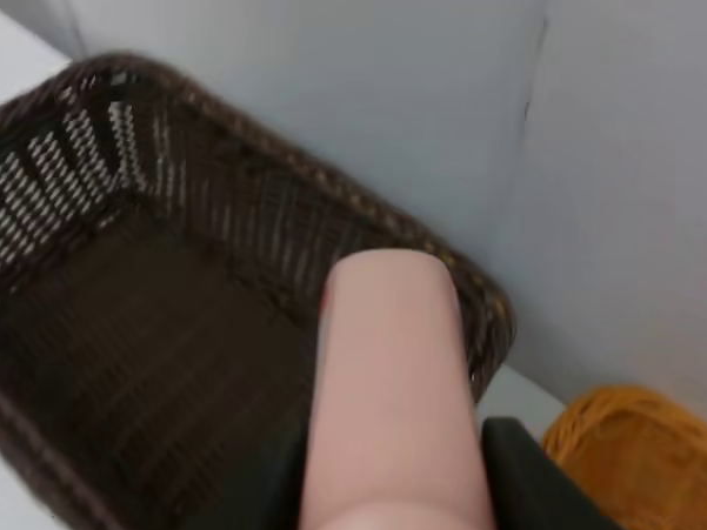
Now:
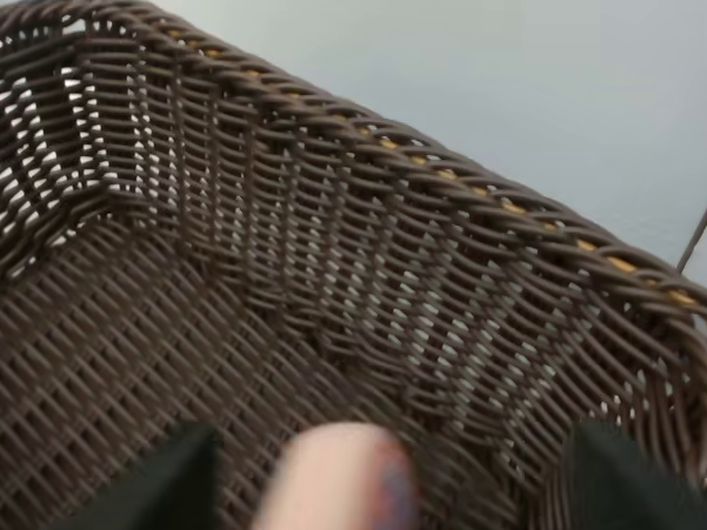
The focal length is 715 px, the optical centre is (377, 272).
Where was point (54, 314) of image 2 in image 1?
[99, 275]
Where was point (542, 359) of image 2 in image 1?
hidden
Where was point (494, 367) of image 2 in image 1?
hidden
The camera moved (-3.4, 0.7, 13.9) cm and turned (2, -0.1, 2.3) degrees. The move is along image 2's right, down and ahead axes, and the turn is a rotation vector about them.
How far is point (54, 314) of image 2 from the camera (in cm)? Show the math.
Match in image 1: (99, 275)
Lens distortion: small
With the camera's turn undone = (99, 275) rotated by (-2, 0.1, -2.3) degrees = (101, 311)
Parallax in x = 101 - 54 = 47 px
Pixels from centre = 101 - 377 = -276 px
Depth = (focal length · move right - pixels from centre · move ahead) / parallax = (715 · (-3.4) - (-276) · 13.9) / 47 = (-2431 - (-3836.4)) / 47 = 1405.4 / 47 = 29.9 cm
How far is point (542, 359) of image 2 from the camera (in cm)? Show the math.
Match in image 1: hidden, so can't triangulate
Estimated depth ≈ 23.3 cm
